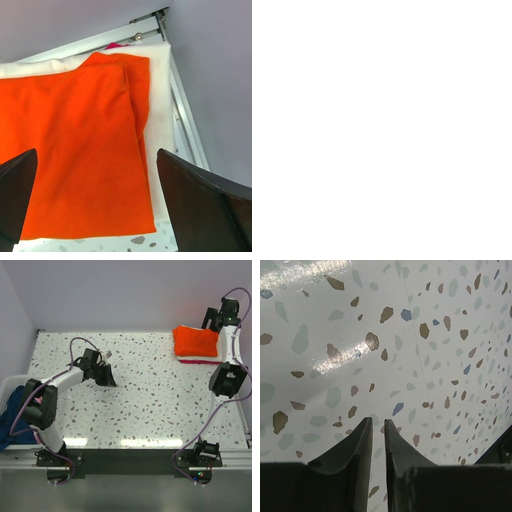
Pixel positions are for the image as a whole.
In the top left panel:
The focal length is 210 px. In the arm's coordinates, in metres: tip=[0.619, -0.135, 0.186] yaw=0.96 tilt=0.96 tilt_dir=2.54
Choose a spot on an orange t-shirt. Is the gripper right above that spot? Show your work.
Orange t-shirt: pixel (57, 152)
Going straight down, the gripper lands at: (98, 150)
Error right in the image ≈ -0.050 m
Error up in the image ≈ -0.002 m
Image right, in the arm's axes = (cos(yaw), sin(yaw)) = (cos(0.96), sin(0.96)) = (0.574, 0.819)
Image up, in the arm's axes = (-sin(yaw), cos(yaw)) = (-0.819, 0.574)
Move = error right · image right + error up · image up = -0.050 · (0.574, 0.819) + (-0.002) · (-0.819, 0.574) = (-0.027, -0.042) m
Target = tip + move = (0.619, -0.135) + (-0.027, -0.042) = (0.592, -0.177) m
Distance to move = √((-0.027)² + (-0.042)²) = 0.050 m
Lined up (within 0.02 m)? 0.050 ≥ 0.02, so no
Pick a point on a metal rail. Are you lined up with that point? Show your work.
Metal rail: pixel (183, 104)
Going straight down, the gripper lands at: (98, 150)
Error right in the image ≈ 0.135 m
Error up in the image ≈ 0.071 m
Image right, in the arm's axes = (cos(yaw), sin(yaw)) = (cos(0.96), sin(0.96)) = (0.574, 0.819)
Image up, in the arm's axes = (-sin(yaw), cos(yaw)) = (-0.819, 0.574)
Move = error right · image right + error up · image up = 0.135 · (0.574, 0.819) + 0.071 · (-0.819, 0.574) = (0.019, 0.151) m
Target = tip + move = (0.619, -0.135) + (0.019, 0.151) = (0.638, 0.016) m
Distance to move = √(0.019² + 0.151²) = 0.152 m
Lined up (within 0.02 m)? 0.152 ≥ 0.02, so no
